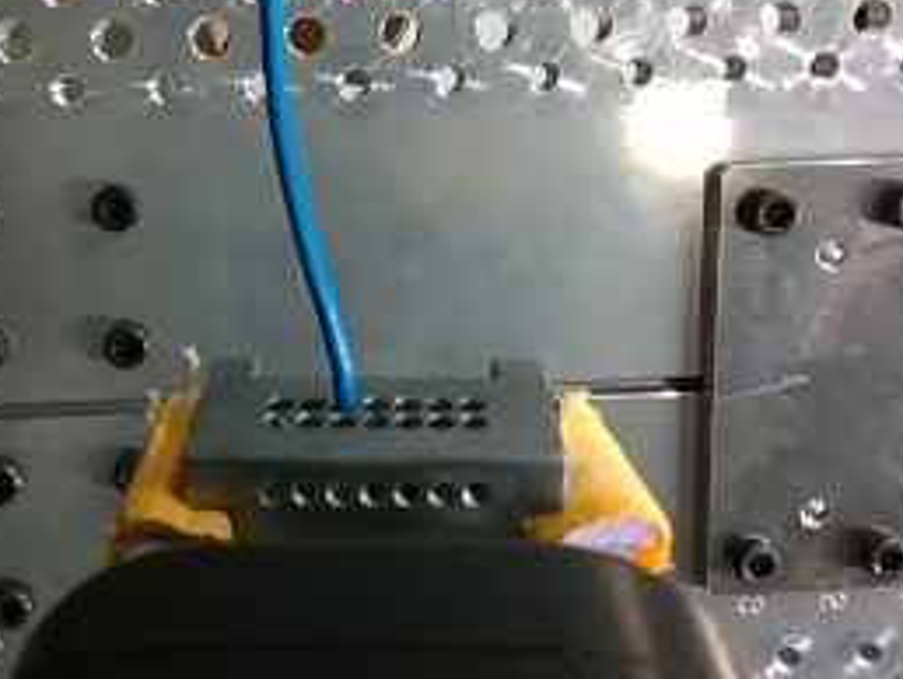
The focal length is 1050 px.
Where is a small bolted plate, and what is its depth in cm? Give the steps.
Position in the image: (820, 288)
Edges: (826, 162), (826, 586)
Span in pixels = 586 - 162 = 424 px
Real span ≈ 9.9 cm
Depth = focal length × real span / span in pixels = 1050 × 9.9 / 424 = 24.5 cm
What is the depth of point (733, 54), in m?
0.226
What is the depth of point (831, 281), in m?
0.233
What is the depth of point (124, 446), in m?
0.238
